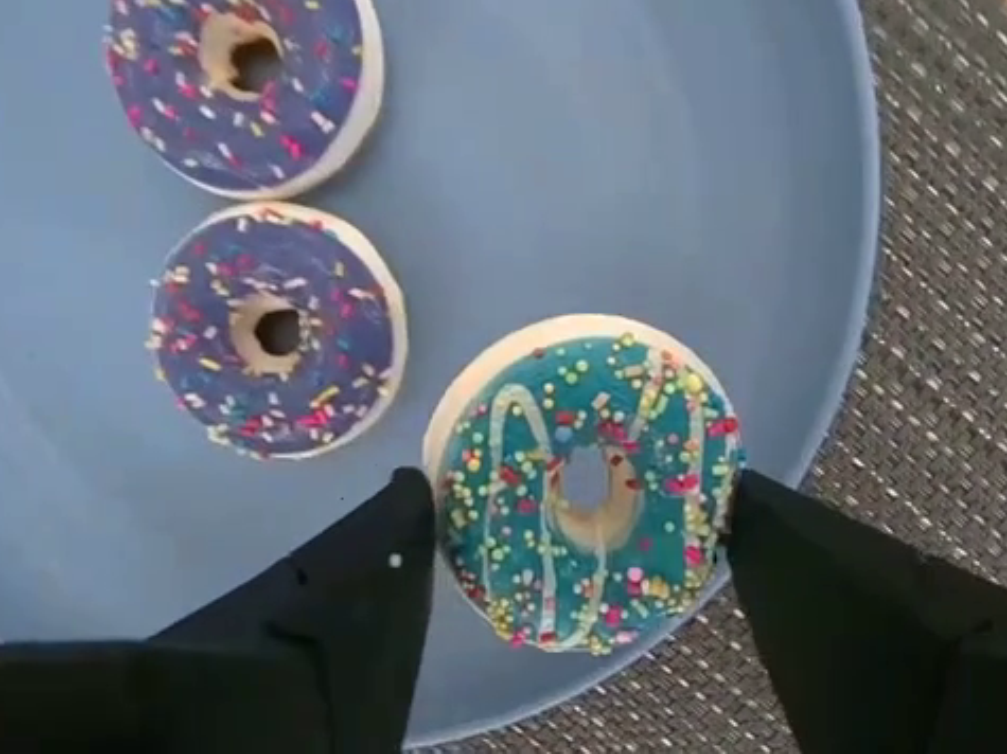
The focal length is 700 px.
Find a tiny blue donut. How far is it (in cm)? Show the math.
Position in the image: (246, 68)
Edge pixels: (119, 96), (380, 96)
Size in the image = 380 - 119 = 261 px
True size: about 4.8 cm
Distance from the camera = focal length * true size / size in the image = 700 * 4.8 / 261 = 12.9 cm
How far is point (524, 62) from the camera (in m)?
0.134
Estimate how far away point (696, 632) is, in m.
0.157
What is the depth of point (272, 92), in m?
0.126
